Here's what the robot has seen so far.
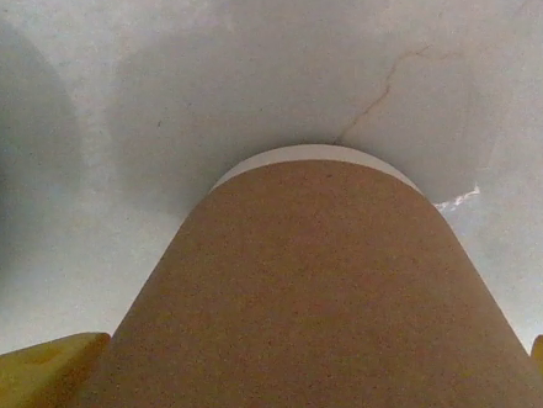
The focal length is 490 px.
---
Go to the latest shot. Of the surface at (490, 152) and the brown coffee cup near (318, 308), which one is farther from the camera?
The surface at (490, 152)
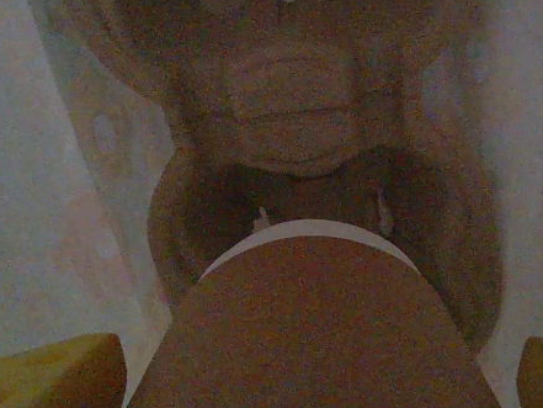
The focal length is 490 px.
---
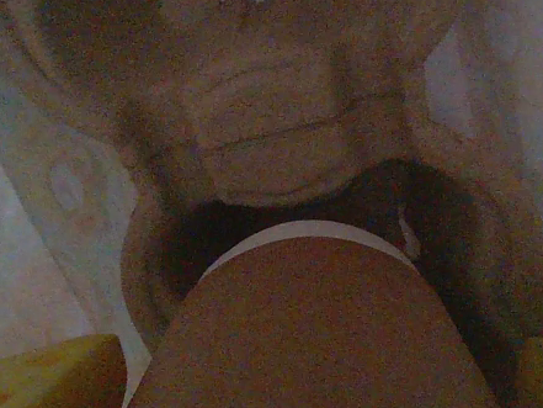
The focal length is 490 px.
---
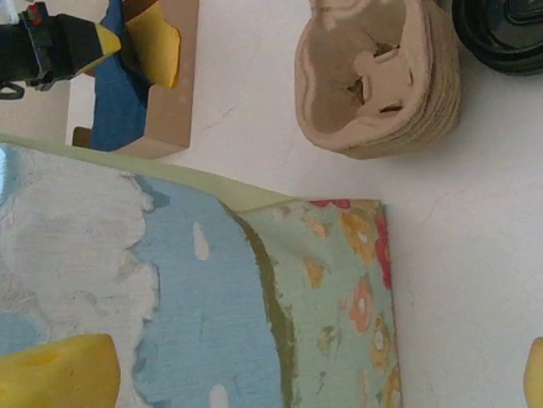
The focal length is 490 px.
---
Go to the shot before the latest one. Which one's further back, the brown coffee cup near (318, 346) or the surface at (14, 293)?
The surface at (14, 293)
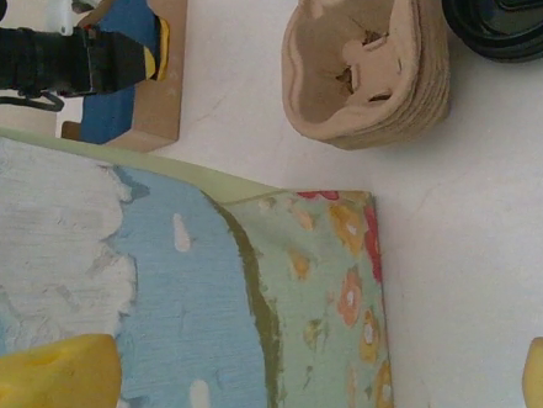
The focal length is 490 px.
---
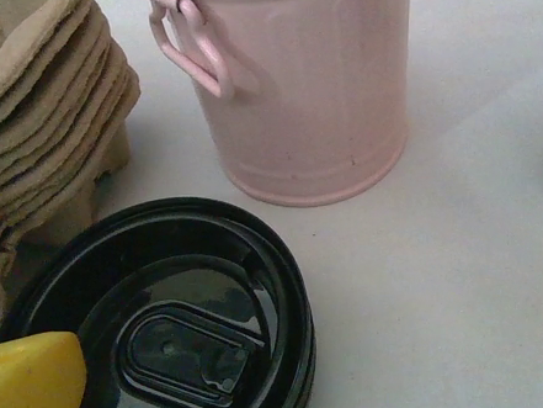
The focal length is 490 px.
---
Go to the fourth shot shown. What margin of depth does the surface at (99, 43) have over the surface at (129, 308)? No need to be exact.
34 centimetres
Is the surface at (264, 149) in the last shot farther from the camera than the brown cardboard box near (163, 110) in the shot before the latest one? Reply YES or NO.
NO
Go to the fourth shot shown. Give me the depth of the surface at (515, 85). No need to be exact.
31 centimetres
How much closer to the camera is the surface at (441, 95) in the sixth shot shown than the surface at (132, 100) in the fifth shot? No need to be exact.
33 centimetres
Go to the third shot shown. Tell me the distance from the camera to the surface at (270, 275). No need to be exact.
8 centimetres
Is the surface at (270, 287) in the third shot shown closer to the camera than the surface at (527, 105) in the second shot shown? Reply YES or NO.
YES
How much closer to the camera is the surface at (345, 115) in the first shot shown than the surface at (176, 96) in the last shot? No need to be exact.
17 centimetres
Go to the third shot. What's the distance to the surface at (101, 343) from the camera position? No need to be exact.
9 centimetres
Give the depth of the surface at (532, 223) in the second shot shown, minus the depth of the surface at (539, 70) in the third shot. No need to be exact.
5 centimetres
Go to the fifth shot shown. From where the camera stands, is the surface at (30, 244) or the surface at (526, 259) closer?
The surface at (30, 244)
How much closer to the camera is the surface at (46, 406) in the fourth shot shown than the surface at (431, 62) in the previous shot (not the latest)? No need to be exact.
19 centimetres
